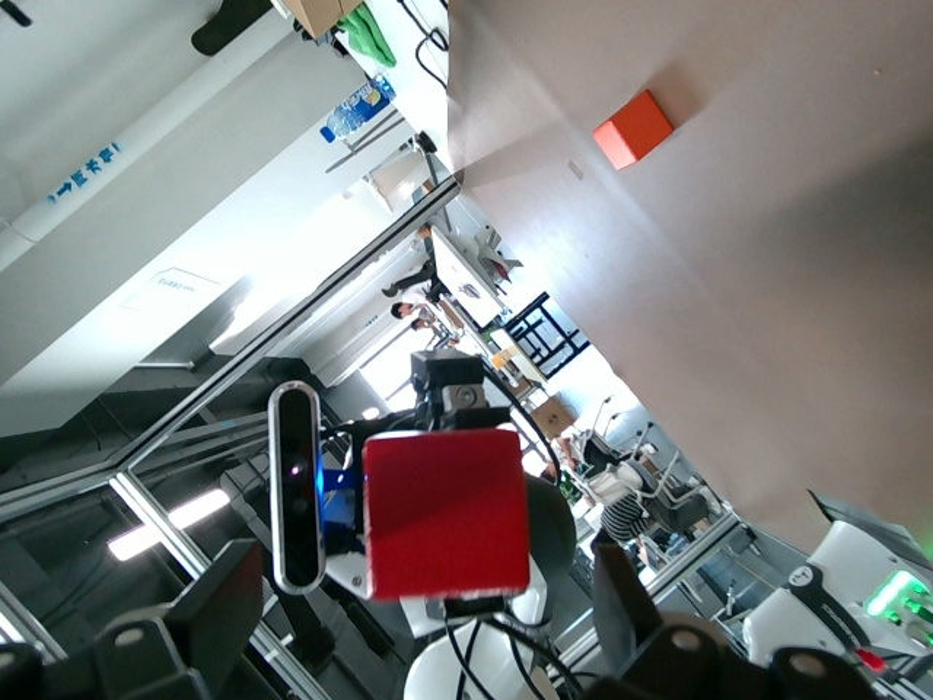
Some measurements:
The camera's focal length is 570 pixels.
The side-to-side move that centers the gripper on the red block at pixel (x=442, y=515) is 1 mm right.
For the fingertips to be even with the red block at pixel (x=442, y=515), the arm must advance 40 mm.
